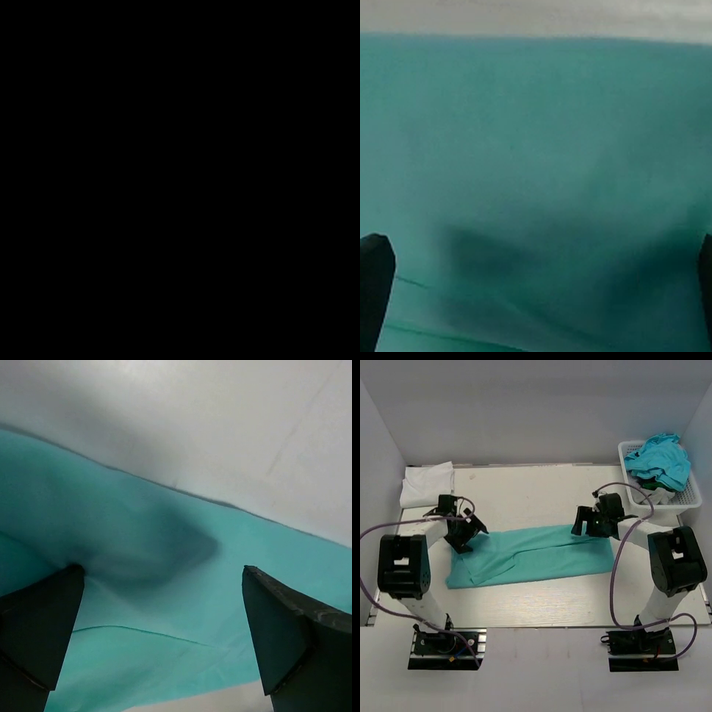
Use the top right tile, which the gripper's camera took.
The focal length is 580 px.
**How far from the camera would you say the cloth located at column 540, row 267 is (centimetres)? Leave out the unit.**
17.1

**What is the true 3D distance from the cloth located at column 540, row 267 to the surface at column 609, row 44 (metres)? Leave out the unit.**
0.067

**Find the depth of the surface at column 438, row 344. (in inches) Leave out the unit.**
7.7

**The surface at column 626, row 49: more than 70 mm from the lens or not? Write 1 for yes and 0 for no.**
1

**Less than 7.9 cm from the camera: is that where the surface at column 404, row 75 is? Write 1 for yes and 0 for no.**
0

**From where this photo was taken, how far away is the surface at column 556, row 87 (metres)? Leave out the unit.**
0.158

